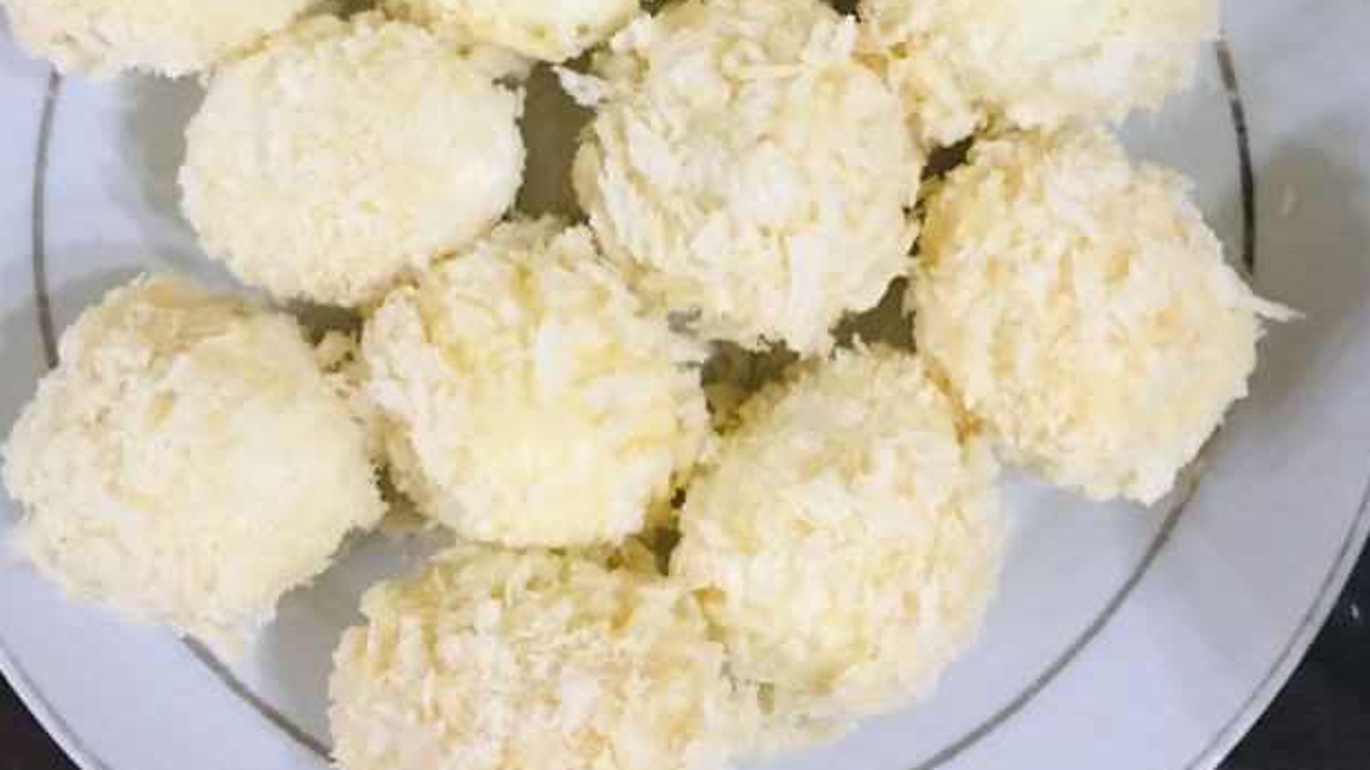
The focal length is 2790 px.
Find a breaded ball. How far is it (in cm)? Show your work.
Position in the image: (534, 722)
Edges: (335, 682), (729, 757)
Size in the image = √((729 - 335)² + (757 - 682)²) = 401 px
Physical size ≈ 5.0 cm
Distance = focal length × physical size / size in the image = 2790 × 5.0 / 401 = 34.8 cm
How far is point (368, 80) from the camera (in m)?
0.355
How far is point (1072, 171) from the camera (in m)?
0.356
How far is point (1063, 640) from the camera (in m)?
0.379
